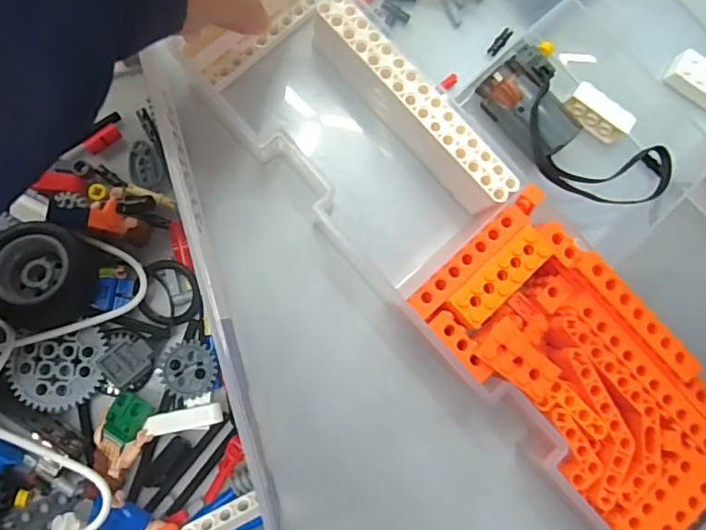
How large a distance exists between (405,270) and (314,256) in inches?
1.75

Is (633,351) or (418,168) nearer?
(633,351)

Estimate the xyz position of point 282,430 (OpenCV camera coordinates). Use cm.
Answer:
(-3.2, 7.4, 24.9)

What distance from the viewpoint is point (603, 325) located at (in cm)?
24.1

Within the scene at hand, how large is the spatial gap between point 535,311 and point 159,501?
184mm

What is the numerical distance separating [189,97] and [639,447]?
251 millimetres

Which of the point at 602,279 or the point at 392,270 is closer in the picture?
the point at 602,279

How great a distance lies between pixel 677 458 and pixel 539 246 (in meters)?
0.106

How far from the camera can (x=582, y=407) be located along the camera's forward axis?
0.785 ft

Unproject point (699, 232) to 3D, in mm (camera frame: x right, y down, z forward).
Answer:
(167, -17, 275)

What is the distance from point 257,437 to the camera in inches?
9.74

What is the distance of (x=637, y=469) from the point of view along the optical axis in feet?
0.786

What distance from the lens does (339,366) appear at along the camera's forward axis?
256mm

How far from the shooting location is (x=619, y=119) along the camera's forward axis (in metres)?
0.270

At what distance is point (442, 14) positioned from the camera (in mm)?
274

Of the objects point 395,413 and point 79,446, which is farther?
point 395,413

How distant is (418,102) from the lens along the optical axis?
23.9 centimetres

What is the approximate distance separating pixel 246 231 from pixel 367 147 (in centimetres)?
7.4

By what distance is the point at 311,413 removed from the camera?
0.828ft

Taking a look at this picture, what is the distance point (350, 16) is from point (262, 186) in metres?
0.086

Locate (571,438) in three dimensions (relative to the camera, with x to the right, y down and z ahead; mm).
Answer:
(90, 71, 237)
